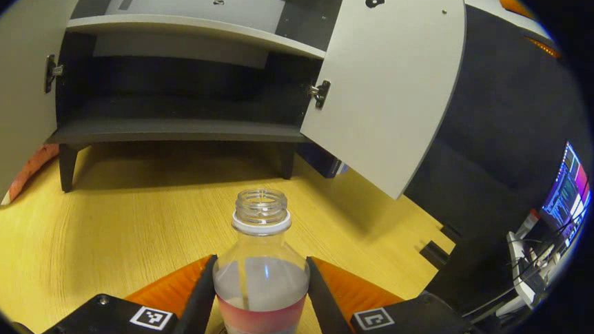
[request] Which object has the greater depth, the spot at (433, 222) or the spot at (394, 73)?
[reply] spot at (433, 222)
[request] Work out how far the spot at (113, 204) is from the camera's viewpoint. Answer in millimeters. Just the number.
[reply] 247
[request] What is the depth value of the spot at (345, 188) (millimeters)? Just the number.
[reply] 524
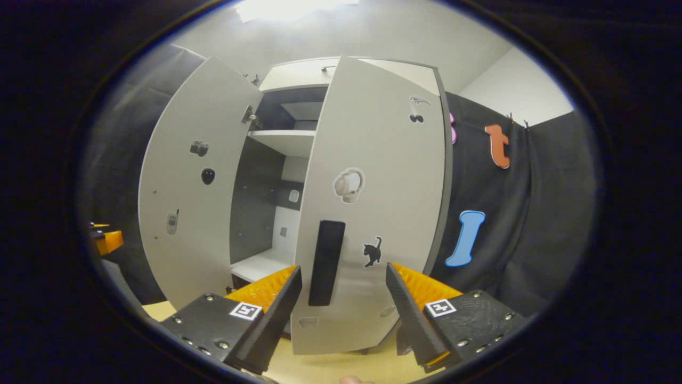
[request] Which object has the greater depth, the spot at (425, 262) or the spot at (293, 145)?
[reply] spot at (293, 145)
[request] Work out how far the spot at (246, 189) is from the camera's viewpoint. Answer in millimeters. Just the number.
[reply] 430
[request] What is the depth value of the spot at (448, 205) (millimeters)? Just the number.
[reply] 285
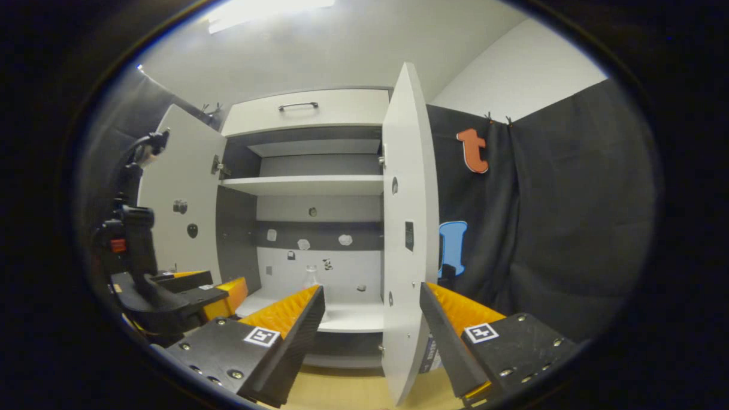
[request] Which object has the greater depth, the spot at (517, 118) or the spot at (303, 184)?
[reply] spot at (517, 118)
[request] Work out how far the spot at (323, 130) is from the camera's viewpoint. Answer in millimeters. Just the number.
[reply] 482
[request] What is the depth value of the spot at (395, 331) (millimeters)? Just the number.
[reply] 296
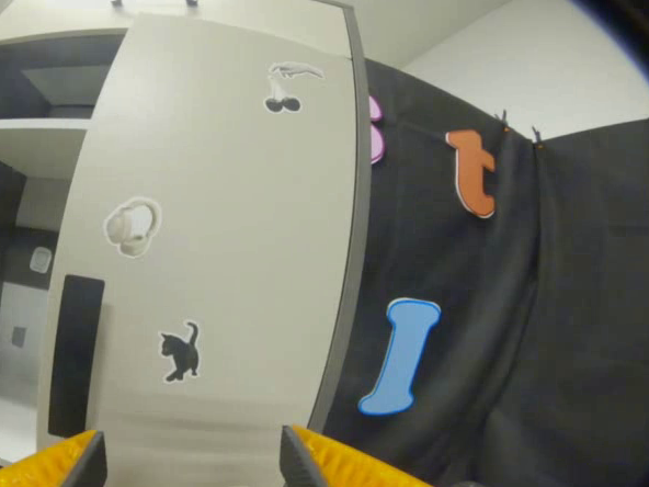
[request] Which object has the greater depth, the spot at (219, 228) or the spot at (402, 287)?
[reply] spot at (402, 287)
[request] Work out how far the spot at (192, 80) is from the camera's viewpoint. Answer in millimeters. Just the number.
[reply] 289
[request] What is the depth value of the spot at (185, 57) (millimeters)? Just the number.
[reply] 291
